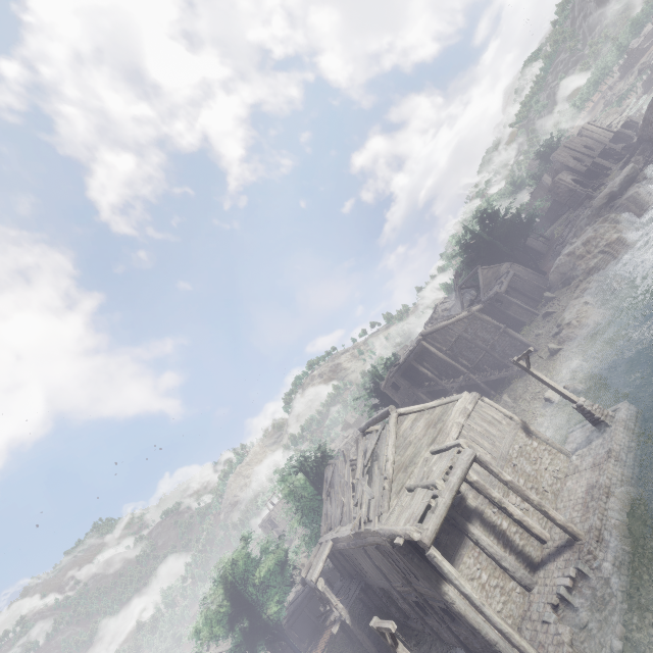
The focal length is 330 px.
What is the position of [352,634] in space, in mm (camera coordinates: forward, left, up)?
(20594, -1641, -19403)

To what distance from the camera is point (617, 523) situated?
41.1 ft

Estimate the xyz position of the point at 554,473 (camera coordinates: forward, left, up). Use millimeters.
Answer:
(16484, -11513, -7444)

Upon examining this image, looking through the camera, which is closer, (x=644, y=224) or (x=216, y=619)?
(x=216, y=619)

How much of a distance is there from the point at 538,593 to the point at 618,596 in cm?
264

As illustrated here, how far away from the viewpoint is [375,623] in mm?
10469

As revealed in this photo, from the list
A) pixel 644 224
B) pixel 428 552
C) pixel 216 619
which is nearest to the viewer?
pixel 428 552

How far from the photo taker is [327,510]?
84.0 ft

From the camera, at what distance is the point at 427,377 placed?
35.1 meters

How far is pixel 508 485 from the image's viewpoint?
44.6 ft

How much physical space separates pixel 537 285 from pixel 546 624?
119ft

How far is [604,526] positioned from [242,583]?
94.1 ft

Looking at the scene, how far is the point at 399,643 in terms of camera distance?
10.3 meters

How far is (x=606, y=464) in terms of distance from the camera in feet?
46.5

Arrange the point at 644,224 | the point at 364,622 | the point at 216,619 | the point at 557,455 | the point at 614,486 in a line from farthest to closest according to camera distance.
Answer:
the point at 644,224 → the point at 216,619 → the point at 364,622 → the point at 557,455 → the point at 614,486

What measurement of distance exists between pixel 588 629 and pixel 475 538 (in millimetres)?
3971

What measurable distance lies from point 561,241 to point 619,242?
1808 centimetres

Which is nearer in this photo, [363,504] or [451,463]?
[451,463]

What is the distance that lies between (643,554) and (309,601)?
3328cm

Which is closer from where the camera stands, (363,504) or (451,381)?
(363,504)

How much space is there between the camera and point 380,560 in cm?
1608

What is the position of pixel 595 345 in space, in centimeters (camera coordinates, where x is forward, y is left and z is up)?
(2383, -1962, -138)

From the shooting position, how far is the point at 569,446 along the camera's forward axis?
59.1 ft
